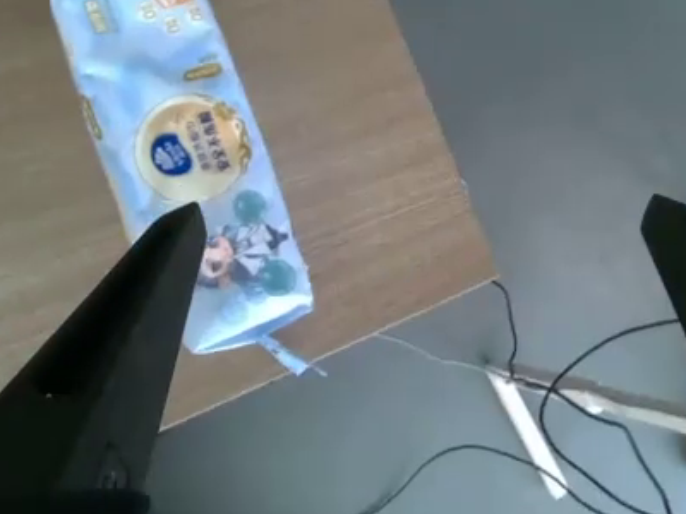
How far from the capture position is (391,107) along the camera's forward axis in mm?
433

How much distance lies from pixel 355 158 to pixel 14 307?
251 millimetres

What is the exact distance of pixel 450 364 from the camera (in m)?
1.19

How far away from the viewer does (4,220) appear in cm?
37.3

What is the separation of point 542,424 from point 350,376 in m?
0.44

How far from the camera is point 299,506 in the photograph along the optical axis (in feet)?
3.66

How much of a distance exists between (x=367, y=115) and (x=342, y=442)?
0.86m

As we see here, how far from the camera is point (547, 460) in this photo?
1.20 m

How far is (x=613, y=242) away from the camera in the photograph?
1266 millimetres

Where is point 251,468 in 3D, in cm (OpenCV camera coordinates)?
(-17.3, 40.6, 109.9)

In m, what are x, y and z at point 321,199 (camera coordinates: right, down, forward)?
(-0.015, -0.043, 0.418)

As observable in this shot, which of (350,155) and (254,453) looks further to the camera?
(254,453)

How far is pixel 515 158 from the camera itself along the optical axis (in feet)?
4.03

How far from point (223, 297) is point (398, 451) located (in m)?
0.96

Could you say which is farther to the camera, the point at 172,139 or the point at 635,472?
the point at 635,472

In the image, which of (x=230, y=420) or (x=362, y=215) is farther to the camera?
(x=230, y=420)

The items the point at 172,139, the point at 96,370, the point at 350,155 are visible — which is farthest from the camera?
the point at 350,155

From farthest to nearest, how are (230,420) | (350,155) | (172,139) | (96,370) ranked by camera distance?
(230,420) → (350,155) → (172,139) → (96,370)

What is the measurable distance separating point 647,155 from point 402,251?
3.718 feet

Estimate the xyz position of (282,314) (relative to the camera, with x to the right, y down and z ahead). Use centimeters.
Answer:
(-3.1, 3.0, 30.0)

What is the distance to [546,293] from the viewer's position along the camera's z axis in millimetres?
1229

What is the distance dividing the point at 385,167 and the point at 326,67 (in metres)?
0.09

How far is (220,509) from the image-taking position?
1.08m
